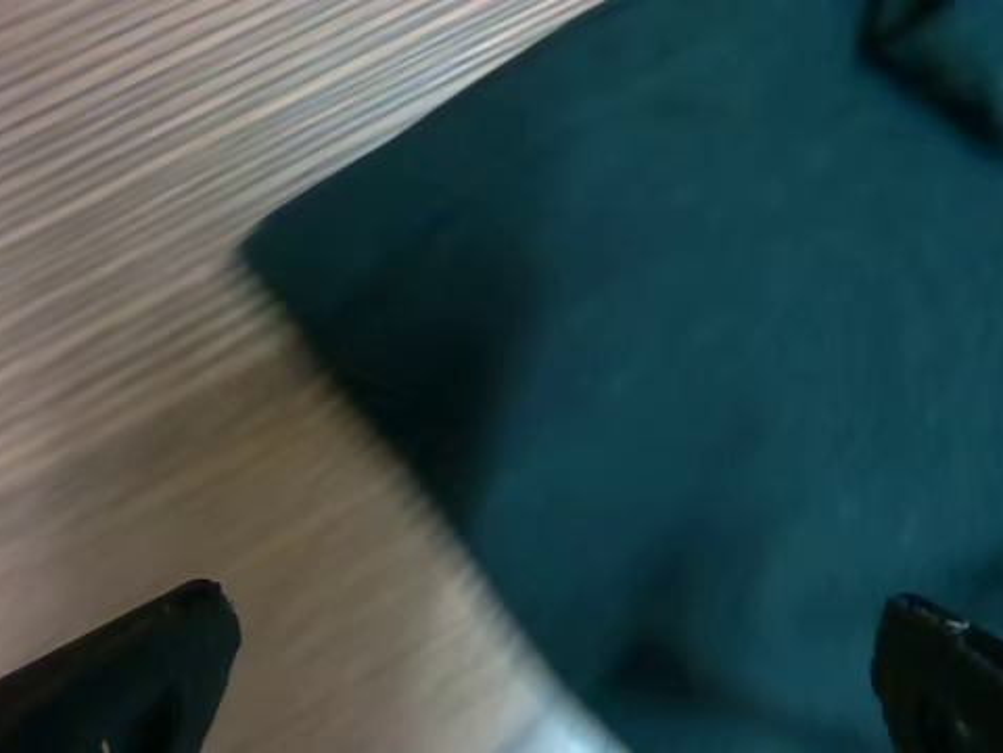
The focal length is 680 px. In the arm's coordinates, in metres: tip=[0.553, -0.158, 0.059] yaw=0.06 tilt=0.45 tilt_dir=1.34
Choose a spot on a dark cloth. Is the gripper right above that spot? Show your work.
Dark cloth: at (755, 300)
Where the gripper would land: (513, 515)
Error right in the image ≈ 0.057 m
Error up in the image ≈ 0.051 m
Image right, in the arm's axes = (cos(yaw), sin(yaw)) = (cos(0.06), sin(0.06)) = (0.998, 0.060)
Image up, in the arm's axes = (-sin(yaw), cos(yaw)) = (-0.060, 0.998)
Move = error right × image right + error up × image up = 0.057 × (0.998, 0.060) + 0.051 × (-0.060, 0.998) = (0.054, 0.054) m
New position = tip + move = (0.553, -0.158) + (0.054, 0.054) = (0.607, -0.104) m
Length of the move = √(0.054² + 0.054²) = 0.076 m
Lined up (within 0.02 m)? 0.076 ≥ 0.02, so no
